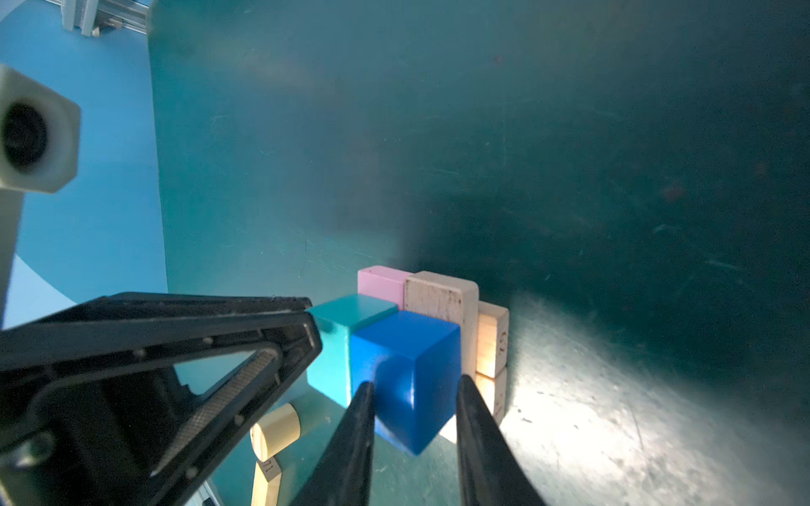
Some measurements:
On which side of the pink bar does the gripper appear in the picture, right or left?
right
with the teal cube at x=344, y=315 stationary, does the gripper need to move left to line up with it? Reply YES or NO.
YES.
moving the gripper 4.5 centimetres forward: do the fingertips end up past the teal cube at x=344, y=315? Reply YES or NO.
YES.
